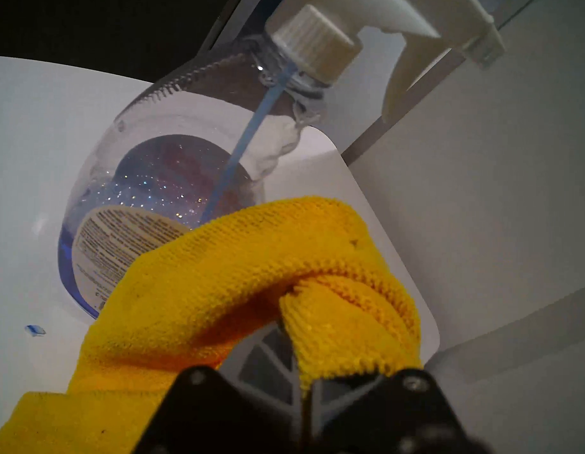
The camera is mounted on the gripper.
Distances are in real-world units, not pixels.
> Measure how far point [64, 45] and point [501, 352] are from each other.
147.7 cm
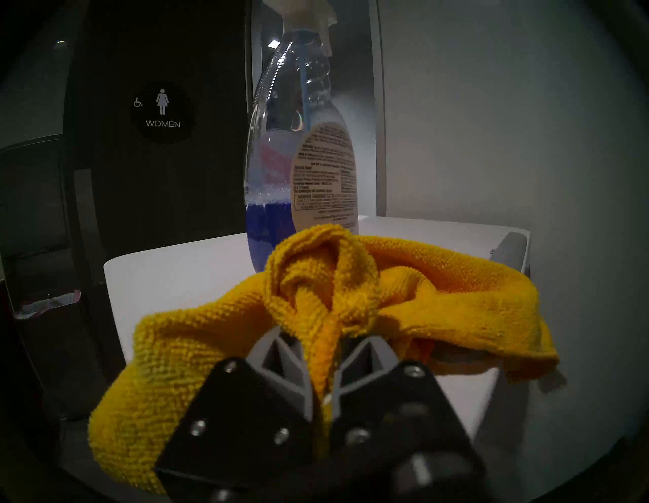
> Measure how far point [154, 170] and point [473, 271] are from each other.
129.4 cm
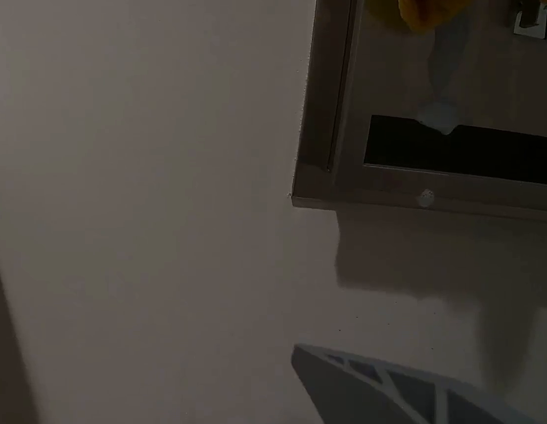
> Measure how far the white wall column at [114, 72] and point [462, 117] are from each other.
25.7 cm
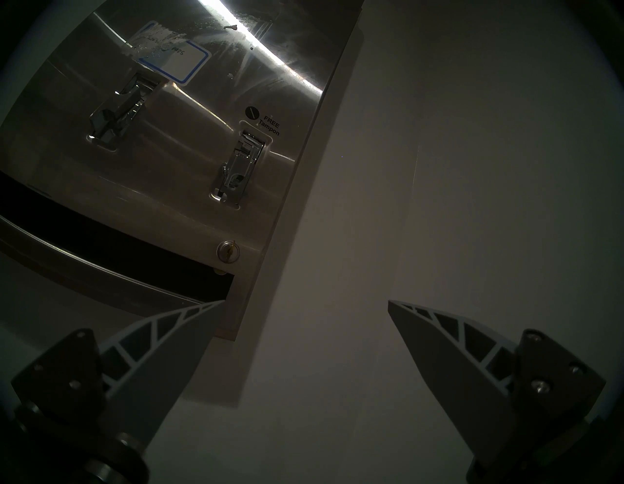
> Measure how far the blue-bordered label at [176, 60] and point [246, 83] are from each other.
7.9 cm
